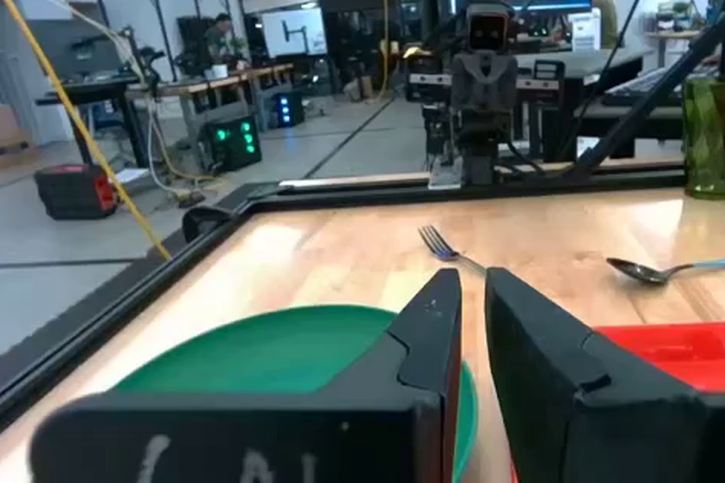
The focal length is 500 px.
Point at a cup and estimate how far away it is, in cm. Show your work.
Location: (718, 100)
Edge pixels: (716, 199), (721, 82)
Span in the image = sqrt((721 - 716)^2 + (199 - 82)^2) = 117 px
Actual span ≈ 15.3 cm
Distance = focal length * actual span / span in the image = 500 * 15.3 / 117 = 65.4 cm
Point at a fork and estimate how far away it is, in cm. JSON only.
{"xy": [439, 246], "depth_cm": 59.5}
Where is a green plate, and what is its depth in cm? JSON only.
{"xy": [279, 352], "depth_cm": 39.0}
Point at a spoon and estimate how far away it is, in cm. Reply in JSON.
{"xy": [649, 275], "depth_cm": 46.3}
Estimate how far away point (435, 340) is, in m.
0.073
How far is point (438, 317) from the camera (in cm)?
8.1
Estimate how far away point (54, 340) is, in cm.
214.4
